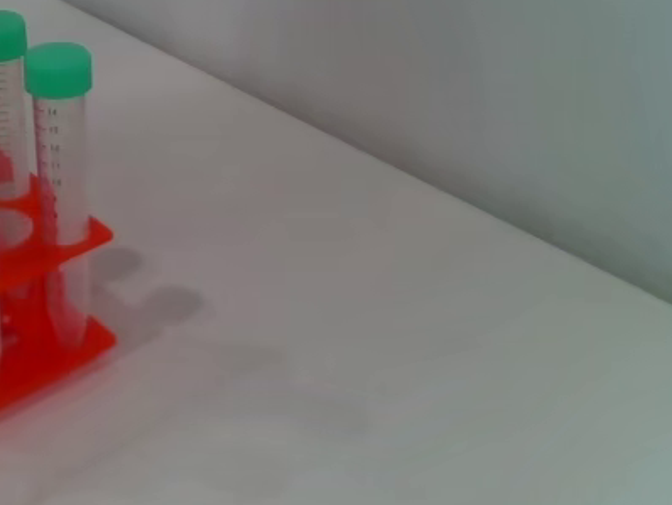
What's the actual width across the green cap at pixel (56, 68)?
About 1.9 cm, judging by the image.
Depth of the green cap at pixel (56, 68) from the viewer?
29.8 cm, roughly.
